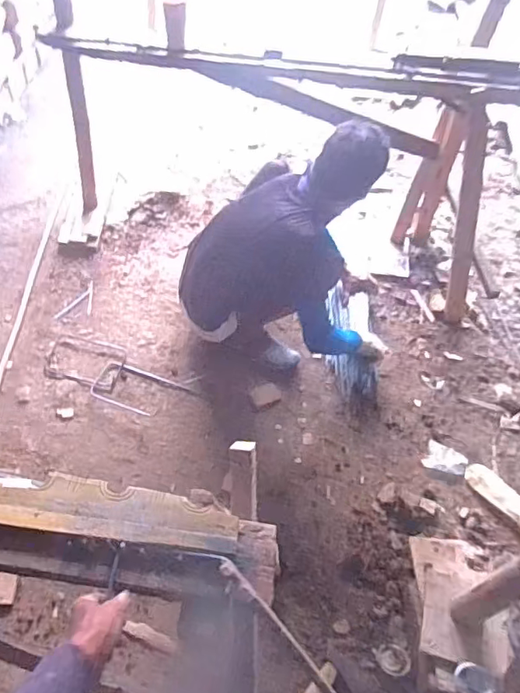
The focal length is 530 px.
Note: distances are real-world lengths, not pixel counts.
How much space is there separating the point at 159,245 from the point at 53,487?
1768 mm

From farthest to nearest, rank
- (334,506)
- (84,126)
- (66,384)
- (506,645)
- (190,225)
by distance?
(190,225), (84,126), (66,384), (334,506), (506,645)

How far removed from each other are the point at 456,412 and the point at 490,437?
135 mm

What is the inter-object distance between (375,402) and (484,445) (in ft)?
1.243

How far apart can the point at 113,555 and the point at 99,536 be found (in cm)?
4.2

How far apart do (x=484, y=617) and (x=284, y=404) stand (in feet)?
2.717

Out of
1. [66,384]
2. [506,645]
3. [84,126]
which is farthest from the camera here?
[84,126]

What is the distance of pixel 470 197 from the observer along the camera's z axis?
1907 mm

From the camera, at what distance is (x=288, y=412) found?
1856mm

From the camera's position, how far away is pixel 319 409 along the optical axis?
6.222ft

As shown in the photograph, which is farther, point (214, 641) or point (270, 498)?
point (270, 498)

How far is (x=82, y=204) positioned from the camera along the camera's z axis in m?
2.382

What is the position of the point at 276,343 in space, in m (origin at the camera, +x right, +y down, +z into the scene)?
(0.047, -0.010, 1.974)

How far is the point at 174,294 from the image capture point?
212.5 cm

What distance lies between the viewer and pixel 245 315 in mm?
1961

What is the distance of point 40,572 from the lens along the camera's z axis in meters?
0.749

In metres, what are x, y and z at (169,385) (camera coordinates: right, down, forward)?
(-0.332, 0.142, 1.863)

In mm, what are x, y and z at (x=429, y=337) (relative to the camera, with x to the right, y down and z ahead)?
(652, -31, 2209)

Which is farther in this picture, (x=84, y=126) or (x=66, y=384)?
(x=84, y=126)

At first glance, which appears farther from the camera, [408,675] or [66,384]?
[66,384]

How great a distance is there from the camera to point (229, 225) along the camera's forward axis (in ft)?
6.052

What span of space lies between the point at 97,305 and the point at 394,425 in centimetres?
121.4

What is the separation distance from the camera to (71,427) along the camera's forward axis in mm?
1753
